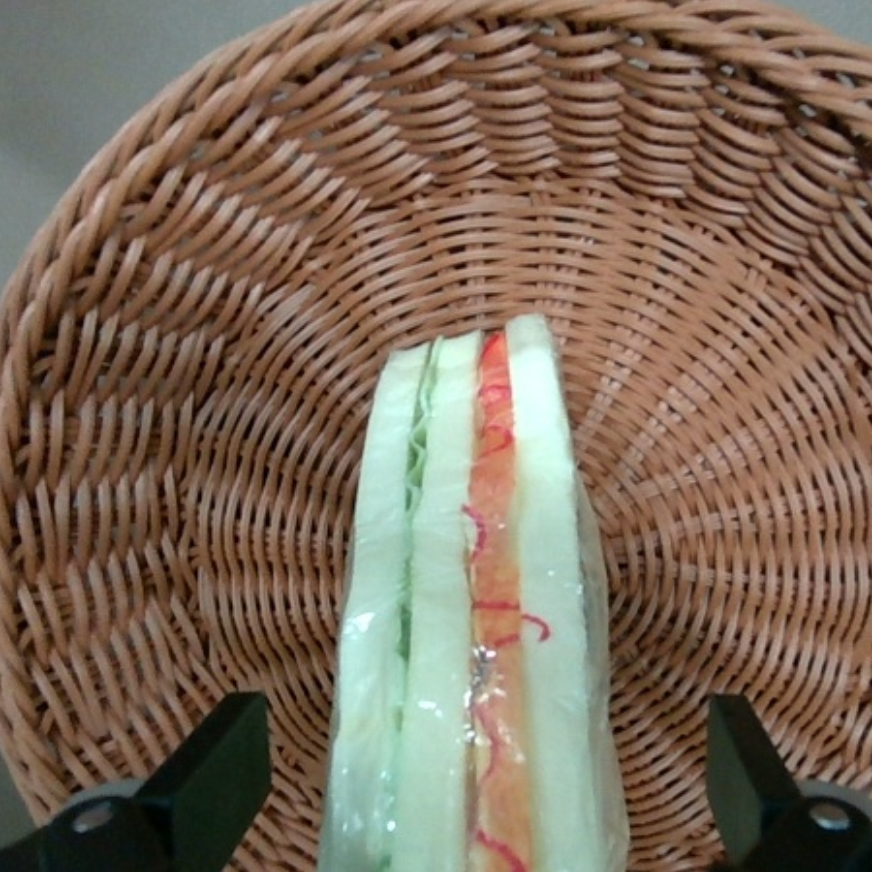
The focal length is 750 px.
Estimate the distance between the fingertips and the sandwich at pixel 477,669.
~1.1 in
